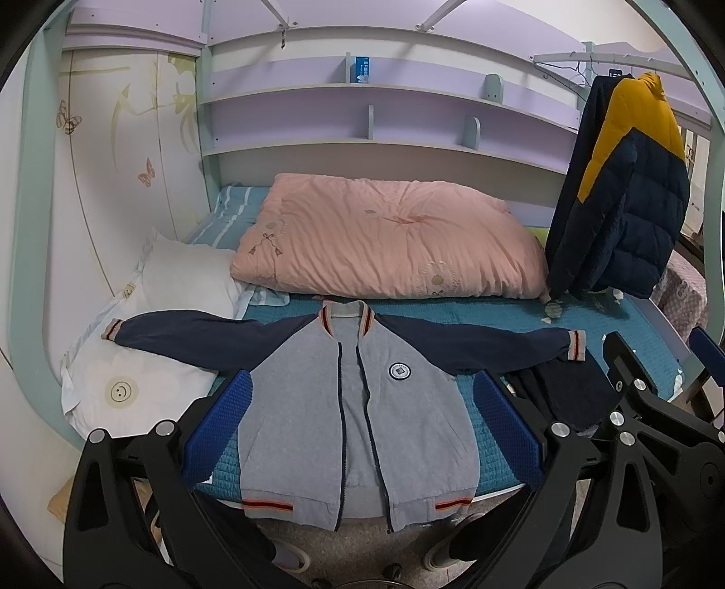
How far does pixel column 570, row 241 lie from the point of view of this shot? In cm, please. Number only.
60
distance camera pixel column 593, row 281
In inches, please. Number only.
24
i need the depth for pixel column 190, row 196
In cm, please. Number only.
96
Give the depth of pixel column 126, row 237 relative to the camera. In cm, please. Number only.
61
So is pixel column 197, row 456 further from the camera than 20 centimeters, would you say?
No.
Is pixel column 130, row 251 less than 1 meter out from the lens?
Yes.
